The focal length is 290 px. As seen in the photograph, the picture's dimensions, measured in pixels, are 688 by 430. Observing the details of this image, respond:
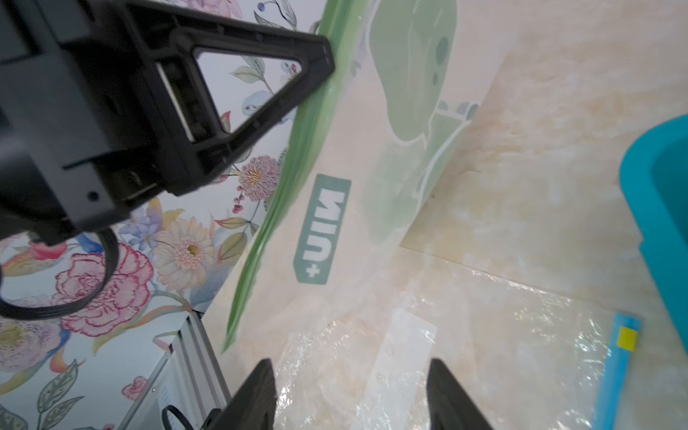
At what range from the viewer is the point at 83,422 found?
22.05 inches

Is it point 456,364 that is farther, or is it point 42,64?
point 456,364

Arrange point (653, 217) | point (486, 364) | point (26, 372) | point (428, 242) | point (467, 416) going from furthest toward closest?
point (26, 372) > point (428, 242) > point (486, 364) > point (653, 217) > point (467, 416)

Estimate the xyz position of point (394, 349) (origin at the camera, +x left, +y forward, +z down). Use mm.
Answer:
(-55, 312, 134)

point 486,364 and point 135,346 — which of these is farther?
point 135,346

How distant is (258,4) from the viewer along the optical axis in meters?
0.50

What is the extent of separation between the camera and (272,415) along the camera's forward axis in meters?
0.10

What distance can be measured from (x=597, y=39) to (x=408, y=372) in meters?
0.39

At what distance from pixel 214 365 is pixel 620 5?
70.9cm

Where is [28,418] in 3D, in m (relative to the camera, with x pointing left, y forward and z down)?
(0.520, 0.508, 0.315)

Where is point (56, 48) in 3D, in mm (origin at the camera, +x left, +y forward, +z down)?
(69, 73, -37)

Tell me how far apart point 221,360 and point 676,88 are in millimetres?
638

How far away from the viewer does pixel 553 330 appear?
0.770 ft

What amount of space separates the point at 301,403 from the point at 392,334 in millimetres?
143

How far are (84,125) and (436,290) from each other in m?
0.30

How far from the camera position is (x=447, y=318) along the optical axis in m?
0.29

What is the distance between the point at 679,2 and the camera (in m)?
0.28

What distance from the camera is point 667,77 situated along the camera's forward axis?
0.26 m

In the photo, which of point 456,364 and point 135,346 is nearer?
point 456,364

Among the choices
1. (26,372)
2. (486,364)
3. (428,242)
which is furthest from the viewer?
(26,372)

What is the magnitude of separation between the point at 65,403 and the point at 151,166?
26.64 inches

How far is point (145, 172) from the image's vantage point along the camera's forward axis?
0.10 m

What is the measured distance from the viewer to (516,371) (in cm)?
24.0
